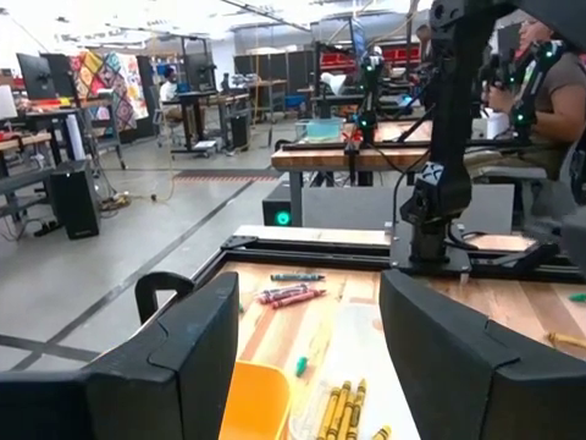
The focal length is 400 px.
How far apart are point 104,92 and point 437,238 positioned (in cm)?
559.5

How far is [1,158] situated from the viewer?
330.8cm

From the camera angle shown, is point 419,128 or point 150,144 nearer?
point 419,128

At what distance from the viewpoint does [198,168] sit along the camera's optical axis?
204.67 inches

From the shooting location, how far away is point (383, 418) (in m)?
0.399

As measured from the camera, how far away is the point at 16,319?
2.130m

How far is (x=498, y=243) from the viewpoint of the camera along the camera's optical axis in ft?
2.443

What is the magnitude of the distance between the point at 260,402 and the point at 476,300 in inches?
14.99

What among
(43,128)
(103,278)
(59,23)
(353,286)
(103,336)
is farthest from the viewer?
(59,23)

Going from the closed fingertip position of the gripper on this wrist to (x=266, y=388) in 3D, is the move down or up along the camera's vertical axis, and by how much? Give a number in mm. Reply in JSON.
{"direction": "down", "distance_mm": 136}

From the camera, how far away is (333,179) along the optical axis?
2.221m

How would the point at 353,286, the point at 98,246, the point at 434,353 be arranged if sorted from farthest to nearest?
the point at 98,246
the point at 353,286
the point at 434,353

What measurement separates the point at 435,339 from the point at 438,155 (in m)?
0.573

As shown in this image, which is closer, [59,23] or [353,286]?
[353,286]

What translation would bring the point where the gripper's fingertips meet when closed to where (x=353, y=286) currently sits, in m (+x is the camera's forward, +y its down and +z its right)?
(0.542, 0.089, 0.092)

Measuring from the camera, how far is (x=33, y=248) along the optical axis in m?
3.080

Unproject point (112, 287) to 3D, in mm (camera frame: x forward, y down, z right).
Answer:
(2424, 425, -1132)

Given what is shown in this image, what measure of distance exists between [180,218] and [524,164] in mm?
2716

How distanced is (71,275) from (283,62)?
13.236ft

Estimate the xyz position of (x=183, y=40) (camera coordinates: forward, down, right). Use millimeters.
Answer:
(5246, -2400, -1473)

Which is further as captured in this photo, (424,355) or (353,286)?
(353,286)

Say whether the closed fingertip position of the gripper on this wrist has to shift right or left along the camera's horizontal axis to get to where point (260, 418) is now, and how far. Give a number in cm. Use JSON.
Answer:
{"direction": "left", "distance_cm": 3.7}

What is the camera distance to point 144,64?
537.5cm

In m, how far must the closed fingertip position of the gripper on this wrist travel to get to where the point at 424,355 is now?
0.036

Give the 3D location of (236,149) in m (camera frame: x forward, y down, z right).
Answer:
(5.901, -1.049, -0.858)

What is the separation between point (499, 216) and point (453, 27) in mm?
1214

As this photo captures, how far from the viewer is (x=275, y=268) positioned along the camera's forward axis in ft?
2.379
